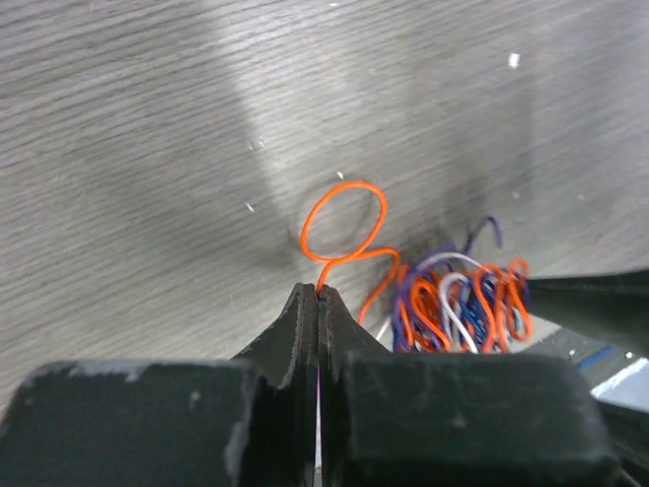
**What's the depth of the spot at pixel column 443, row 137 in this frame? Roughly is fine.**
From the viewpoint of this photo, the spot at pixel column 443, row 137 is 6 in away.

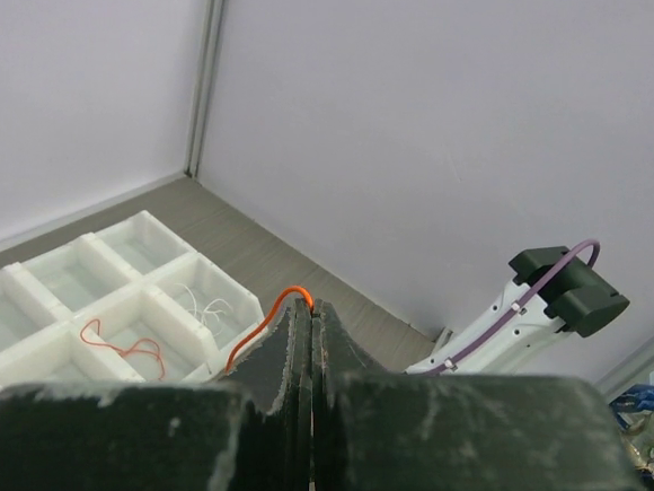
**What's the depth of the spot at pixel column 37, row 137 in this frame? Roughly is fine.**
From the viewpoint of this photo, the spot at pixel column 37, row 137 is 29 in away.

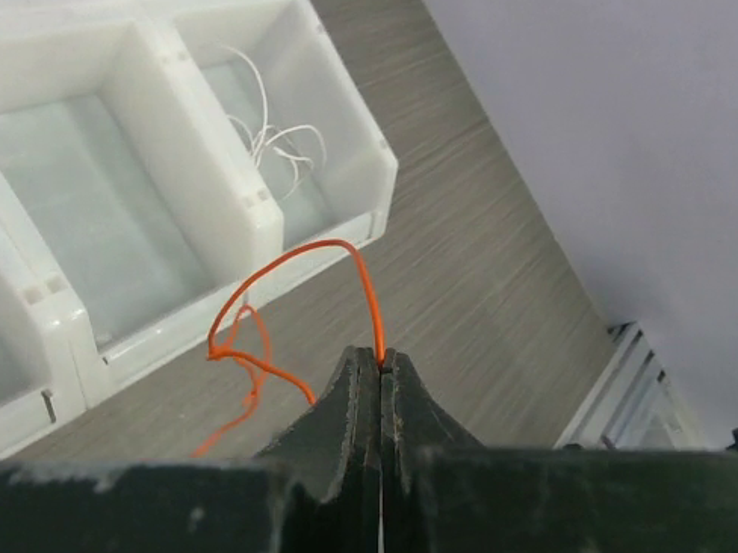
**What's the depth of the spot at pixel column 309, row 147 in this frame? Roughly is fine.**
From the viewpoint of this photo, the spot at pixel column 309, row 147 is 18 in away.

